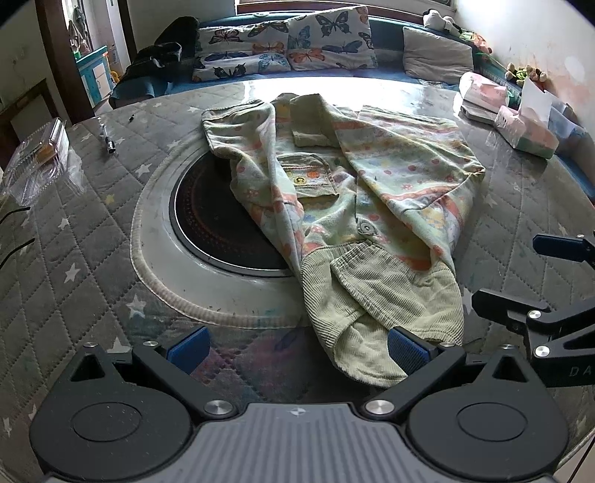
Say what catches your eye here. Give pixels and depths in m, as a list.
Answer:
- quilted star table (81,237): 0.246 m
- jacket (356,207): 0.258 m

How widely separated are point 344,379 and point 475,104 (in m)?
0.66

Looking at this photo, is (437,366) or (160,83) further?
(160,83)

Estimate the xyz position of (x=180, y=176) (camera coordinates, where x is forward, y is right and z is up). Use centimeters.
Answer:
(30.1, -14.3, 10.3)

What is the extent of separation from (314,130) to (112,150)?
31.6cm

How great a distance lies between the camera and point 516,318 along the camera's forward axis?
0.11 meters

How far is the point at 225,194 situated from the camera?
28.2cm

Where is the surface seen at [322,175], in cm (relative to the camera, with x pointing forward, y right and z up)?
(29.2, 2.6, 9.4)

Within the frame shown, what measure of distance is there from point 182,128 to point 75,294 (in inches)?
11.43

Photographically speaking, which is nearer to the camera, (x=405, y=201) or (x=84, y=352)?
(x=84, y=352)

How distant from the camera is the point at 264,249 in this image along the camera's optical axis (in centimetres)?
24.0

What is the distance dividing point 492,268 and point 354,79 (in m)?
0.48

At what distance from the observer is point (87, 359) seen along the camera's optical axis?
0.233 feet

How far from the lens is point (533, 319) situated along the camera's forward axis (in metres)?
0.10

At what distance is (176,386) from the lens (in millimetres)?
67

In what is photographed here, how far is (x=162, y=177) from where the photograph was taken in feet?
0.98

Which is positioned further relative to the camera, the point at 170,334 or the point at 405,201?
the point at 405,201

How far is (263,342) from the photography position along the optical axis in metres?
0.19
